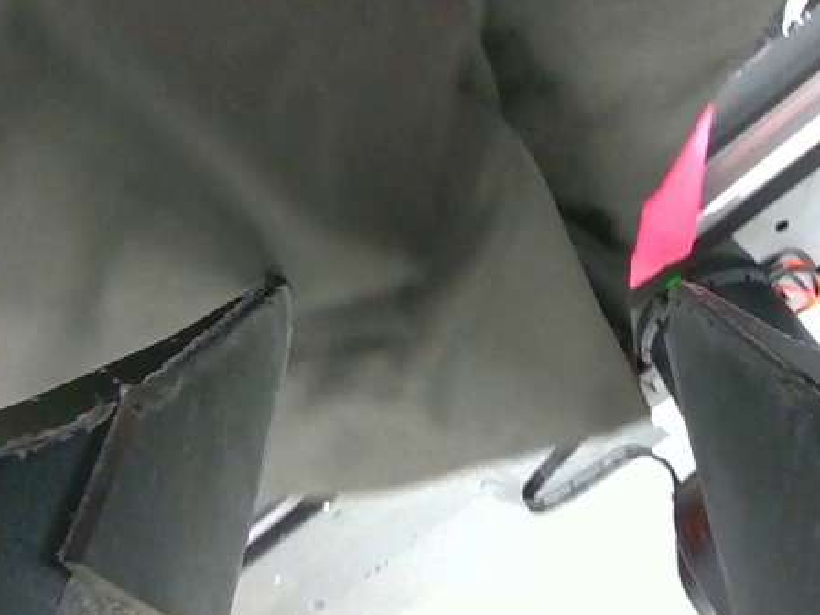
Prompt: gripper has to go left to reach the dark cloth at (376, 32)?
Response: Yep

